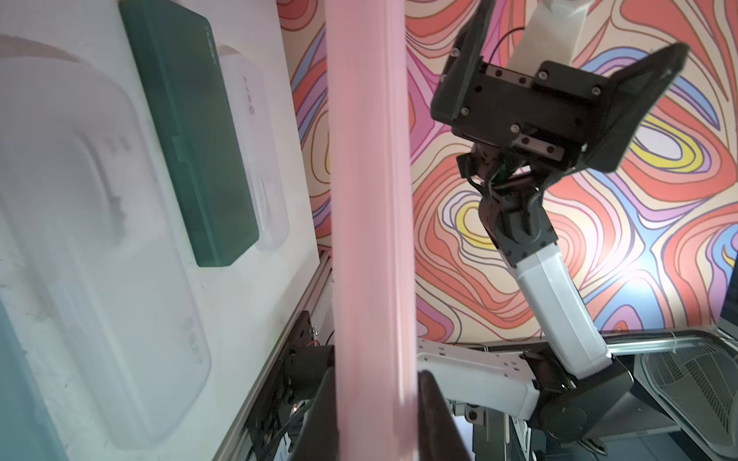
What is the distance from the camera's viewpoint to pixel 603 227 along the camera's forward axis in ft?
2.06

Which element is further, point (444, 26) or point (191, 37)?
point (444, 26)

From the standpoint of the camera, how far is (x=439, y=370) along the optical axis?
0.39 meters

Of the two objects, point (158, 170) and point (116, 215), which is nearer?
point (116, 215)

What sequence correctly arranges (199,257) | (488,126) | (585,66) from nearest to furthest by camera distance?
(488,126) < (199,257) < (585,66)

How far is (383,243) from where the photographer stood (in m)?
0.08

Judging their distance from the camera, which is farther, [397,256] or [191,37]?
[191,37]

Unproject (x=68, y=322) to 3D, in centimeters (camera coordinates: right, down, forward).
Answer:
(-15.7, 4.5, 17.1)

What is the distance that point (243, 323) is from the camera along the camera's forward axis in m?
0.34

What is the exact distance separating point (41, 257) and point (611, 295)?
0.91 metres

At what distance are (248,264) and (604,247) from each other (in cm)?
72.6

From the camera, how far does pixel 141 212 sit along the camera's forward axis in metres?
0.21

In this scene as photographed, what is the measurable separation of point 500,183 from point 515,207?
0.102ft

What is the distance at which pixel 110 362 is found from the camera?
0.19m

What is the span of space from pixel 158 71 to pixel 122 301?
15.3 cm

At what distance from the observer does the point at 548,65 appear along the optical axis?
218 millimetres

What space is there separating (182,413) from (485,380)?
0.33 meters

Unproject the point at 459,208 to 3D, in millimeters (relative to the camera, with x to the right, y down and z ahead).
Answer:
(199, -46, 644)

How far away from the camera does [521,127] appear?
232mm

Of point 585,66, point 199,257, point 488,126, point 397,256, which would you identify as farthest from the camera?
point 585,66

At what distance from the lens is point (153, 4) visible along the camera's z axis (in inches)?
8.50

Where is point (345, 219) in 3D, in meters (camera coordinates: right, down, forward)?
(-0.006, -0.003, 0.081)
